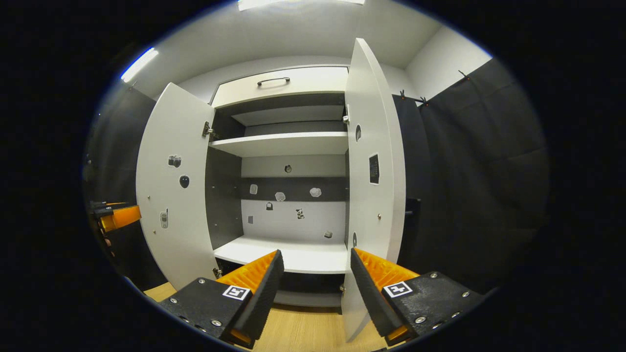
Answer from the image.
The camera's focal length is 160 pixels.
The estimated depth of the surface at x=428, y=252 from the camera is 65.5 cm.
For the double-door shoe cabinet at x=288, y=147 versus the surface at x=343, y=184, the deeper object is the surface at x=343, y=184.
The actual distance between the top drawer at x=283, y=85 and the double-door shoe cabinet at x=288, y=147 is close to 24.7 cm.
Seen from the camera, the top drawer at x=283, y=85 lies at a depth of 42.5 cm.
